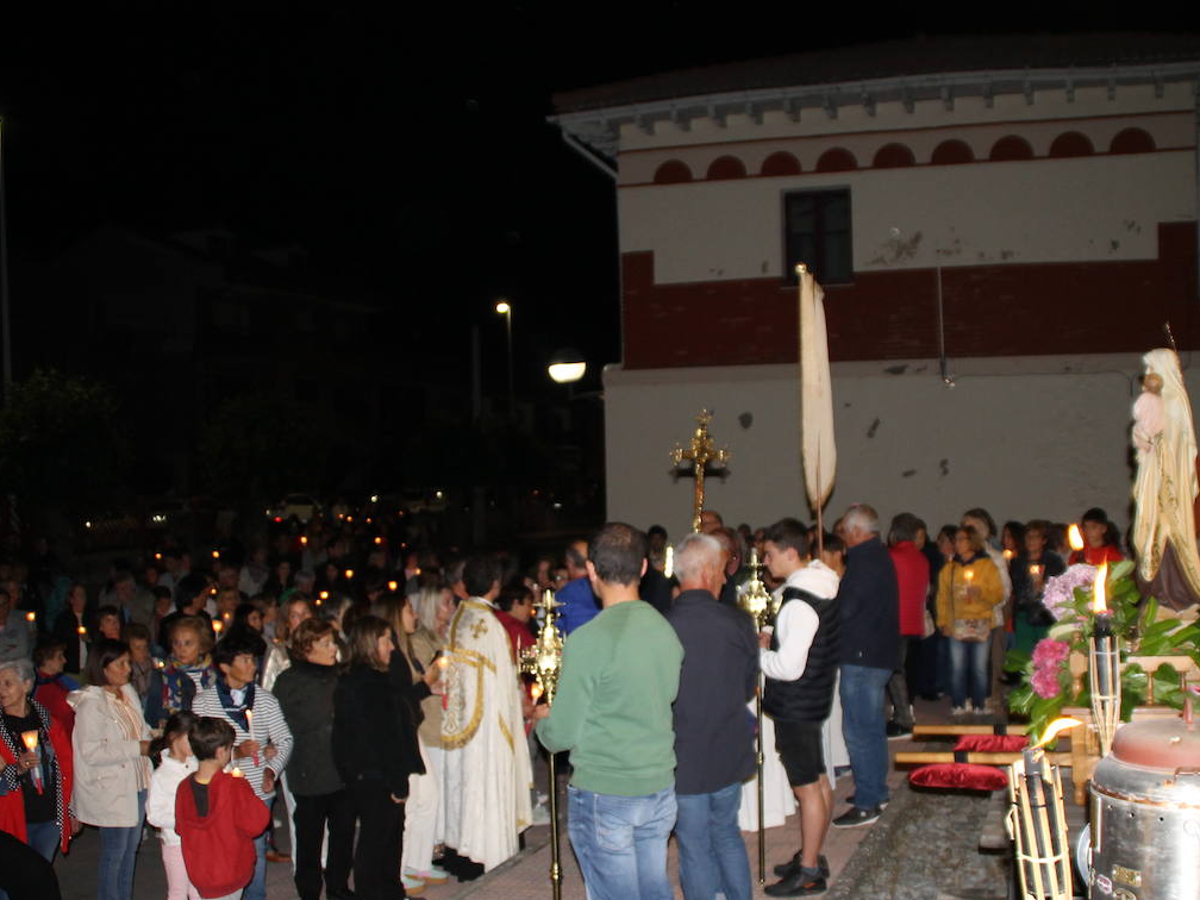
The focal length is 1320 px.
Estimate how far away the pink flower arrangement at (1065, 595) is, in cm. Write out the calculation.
Edge pixels: (1096, 567), (1051, 615)
Physical size ≈ 33.7 cm
Apparent size = sqrt((1096 - 1051)^2 + (615 - 567)^2) = 66 px
Distance from the camera = focal length * physical size / apparent size = 1320 * 33.7 / 66 = 674.0 cm
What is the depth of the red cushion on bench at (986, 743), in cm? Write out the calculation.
Edge pixels: (955, 743), (1028, 743)
Physical size ≈ 37.2 cm
Apparent size = 1028 - 955 = 73 px
Distance from the camera = focal length * physical size / apparent size = 1320 * 37.2 / 73 = 672.7 cm
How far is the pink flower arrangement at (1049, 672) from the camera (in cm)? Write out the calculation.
Edge pixels: (1056, 639), (1041, 698)
Physical size ≈ 29.7 cm
Apparent size = sqrt((1056 - 1041)^2 + (698 - 639)^2) = 61 px
Distance from the camera = focal length * physical size / apparent size = 1320 * 29.7 / 61 = 642.7 cm
